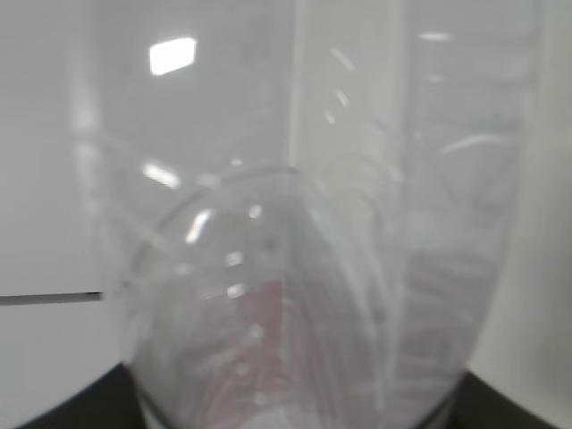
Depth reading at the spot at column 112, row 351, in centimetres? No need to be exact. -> 37
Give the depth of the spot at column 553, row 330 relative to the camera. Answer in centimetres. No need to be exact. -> 20
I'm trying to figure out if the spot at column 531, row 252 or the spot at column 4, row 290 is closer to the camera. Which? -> spot at column 531, row 252
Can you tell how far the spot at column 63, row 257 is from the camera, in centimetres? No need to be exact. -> 35
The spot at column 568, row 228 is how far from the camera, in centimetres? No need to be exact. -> 19
